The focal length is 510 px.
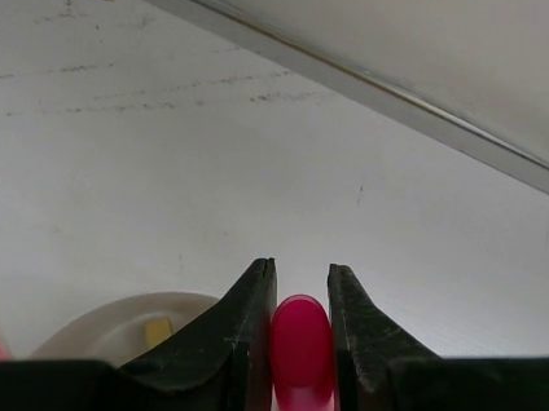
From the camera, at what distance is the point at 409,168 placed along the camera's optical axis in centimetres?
36.8

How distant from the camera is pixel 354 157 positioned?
0.37 m

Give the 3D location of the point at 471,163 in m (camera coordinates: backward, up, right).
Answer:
(-0.375, 0.032, 0.151)

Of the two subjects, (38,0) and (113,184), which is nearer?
(113,184)

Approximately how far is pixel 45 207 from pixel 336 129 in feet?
0.66

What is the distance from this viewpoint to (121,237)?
33.2 cm

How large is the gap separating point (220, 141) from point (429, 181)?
0.504ft

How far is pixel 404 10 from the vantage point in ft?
1.08

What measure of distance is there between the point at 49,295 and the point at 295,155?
0.592 ft

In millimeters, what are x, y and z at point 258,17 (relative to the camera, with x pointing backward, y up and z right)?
(-403, 147, -12)

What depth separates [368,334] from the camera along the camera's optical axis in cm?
8.9

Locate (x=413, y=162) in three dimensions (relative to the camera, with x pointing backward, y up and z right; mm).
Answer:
(-370, 32, 104)

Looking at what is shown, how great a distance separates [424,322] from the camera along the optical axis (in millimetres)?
335

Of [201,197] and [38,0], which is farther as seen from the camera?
[38,0]

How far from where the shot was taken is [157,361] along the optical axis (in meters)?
0.08

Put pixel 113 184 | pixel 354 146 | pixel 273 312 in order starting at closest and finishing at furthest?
pixel 273 312, pixel 113 184, pixel 354 146

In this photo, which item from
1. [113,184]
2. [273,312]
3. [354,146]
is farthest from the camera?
[354,146]

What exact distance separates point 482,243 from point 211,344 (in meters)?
0.31

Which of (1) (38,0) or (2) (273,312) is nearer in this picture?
(2) (273,312)

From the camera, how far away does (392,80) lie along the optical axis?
39.8cm

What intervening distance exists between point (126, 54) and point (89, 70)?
0.088 feet

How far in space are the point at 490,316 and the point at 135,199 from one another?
0.835ft

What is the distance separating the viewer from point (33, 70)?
0.36 meters
